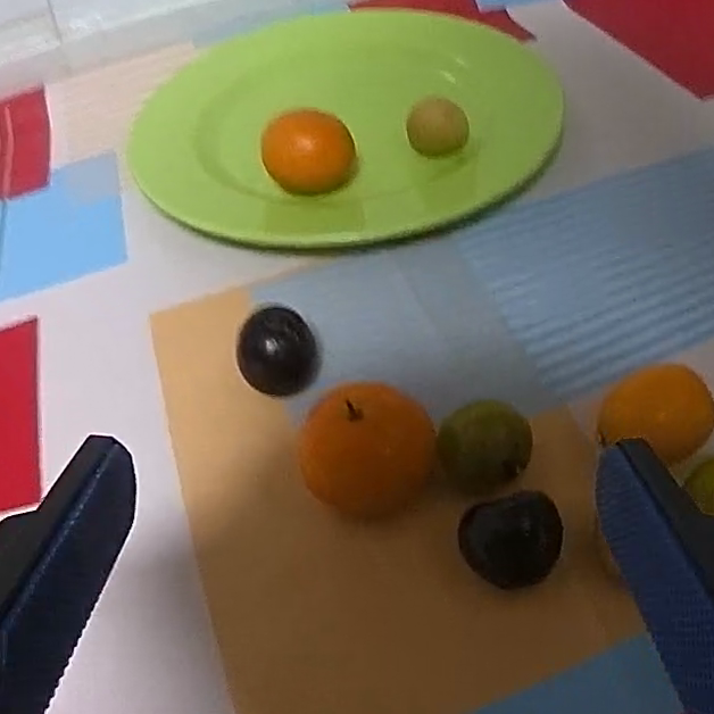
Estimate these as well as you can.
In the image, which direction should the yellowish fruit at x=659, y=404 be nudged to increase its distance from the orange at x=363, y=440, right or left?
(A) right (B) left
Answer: A
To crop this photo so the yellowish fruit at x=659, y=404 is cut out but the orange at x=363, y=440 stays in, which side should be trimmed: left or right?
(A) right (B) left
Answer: A
